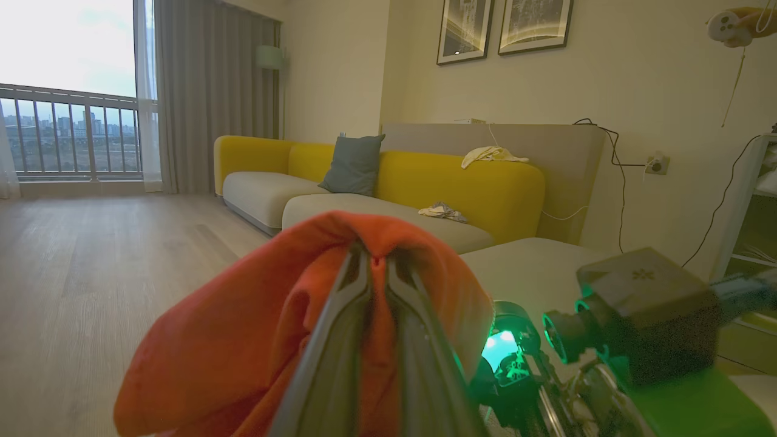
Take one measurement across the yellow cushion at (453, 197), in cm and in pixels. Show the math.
Real size ≈ 98.3 cm
Endpoints: (375, 189), (541, 206)
Size in pixels = √((541 − 375)² + (206 − 189)²) = 167 px
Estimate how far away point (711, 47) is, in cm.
116.7
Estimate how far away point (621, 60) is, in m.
1.410
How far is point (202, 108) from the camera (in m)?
3.084
